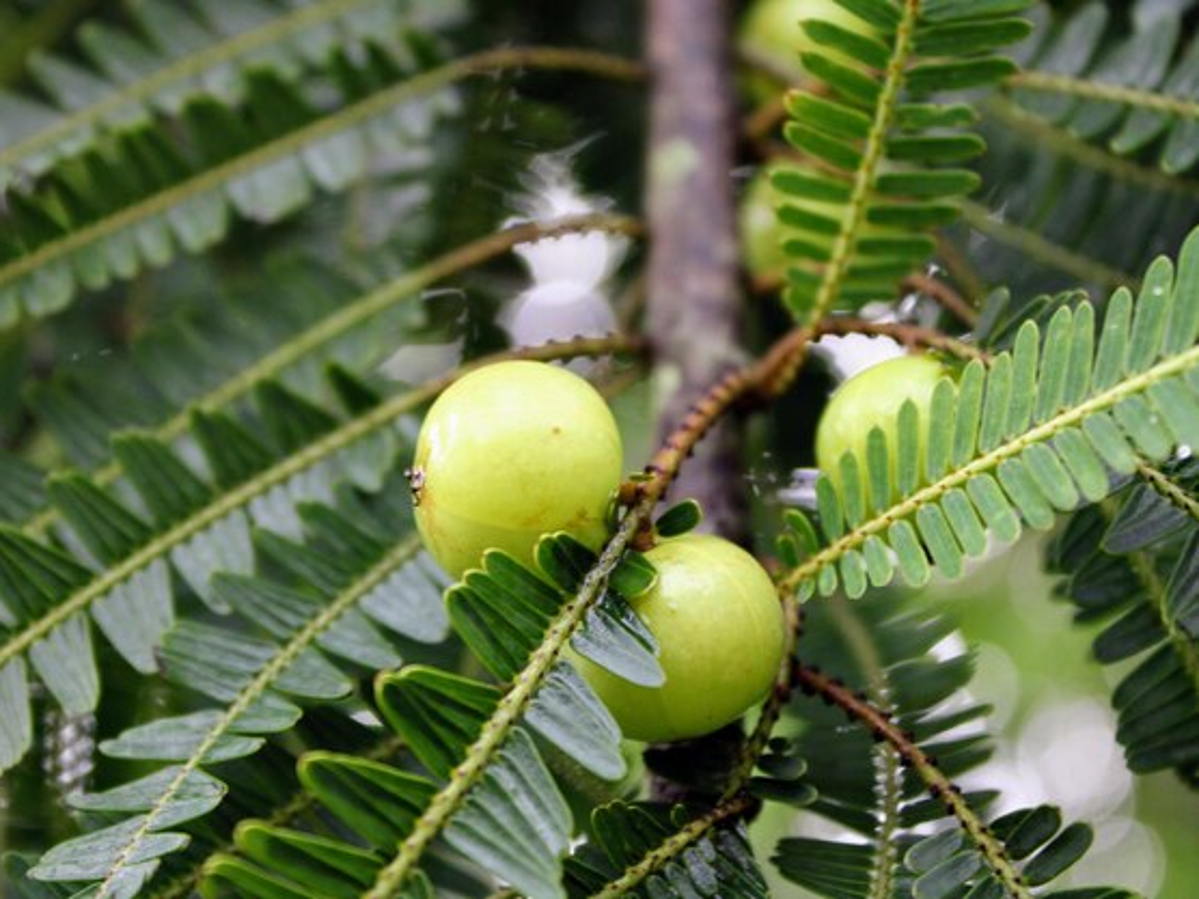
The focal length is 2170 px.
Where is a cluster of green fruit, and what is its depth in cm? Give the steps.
Position in the image: (572, 481)
Opposite edges: (425, 421), (783, 624)
Apparent size = √((783 - 425)² + (624 - 421)²) = 412 px
Real size ≈ 4.8 cm
Depth = focal length · real size / apparent size = 2170 · 4.8 / 412 = 25.3 cm
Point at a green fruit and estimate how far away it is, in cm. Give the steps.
Position in the image: (514, 464)
Opposite edges: (417, 527), (604, 404)
Apparent size = √((604 - 417)² + (527 - 404)²) = 224 px
Real size ≈ 2.7 cm
Depth = focal length · real size / apparent size = 2170 · 2.7 / 224 = 26.2 cm
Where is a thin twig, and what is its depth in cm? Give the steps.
Position in the image: (904, 335)
Opposite edges: (822, 322), (986, 354)
Apparent size = √((986 - 822)² + (354 - 322)²) = 167 px
Real size ≈ 2.2 cm
Depth = focal length · real size / apparent size = 2170 · 2.2 / 167 = 28.6 cm
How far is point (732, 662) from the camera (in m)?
0.25
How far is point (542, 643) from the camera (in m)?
0.25
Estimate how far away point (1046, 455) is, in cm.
24.5
